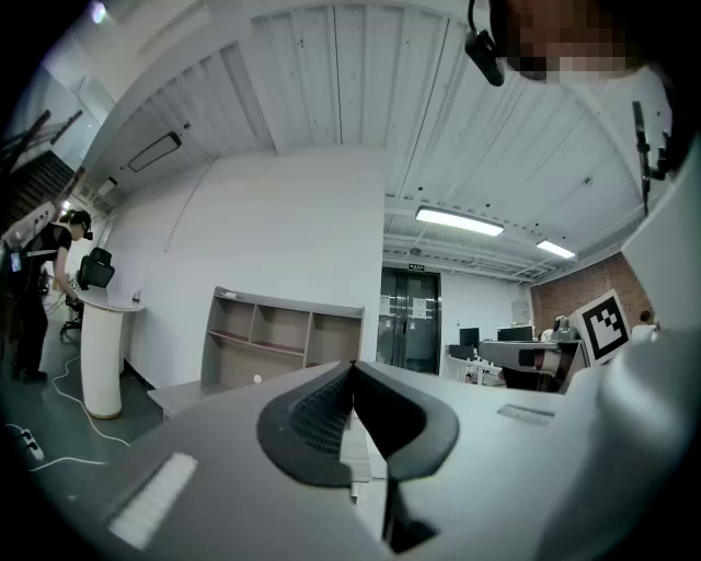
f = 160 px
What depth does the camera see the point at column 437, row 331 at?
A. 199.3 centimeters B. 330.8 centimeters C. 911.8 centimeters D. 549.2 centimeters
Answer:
B
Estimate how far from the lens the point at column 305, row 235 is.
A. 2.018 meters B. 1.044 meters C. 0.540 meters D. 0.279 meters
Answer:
B
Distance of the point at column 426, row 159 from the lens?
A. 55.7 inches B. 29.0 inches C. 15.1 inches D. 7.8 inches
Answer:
A
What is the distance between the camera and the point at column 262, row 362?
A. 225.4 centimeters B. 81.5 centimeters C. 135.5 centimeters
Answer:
B
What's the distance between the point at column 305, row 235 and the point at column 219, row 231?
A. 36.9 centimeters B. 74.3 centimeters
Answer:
B
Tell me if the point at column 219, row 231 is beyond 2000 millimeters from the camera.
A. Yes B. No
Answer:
B
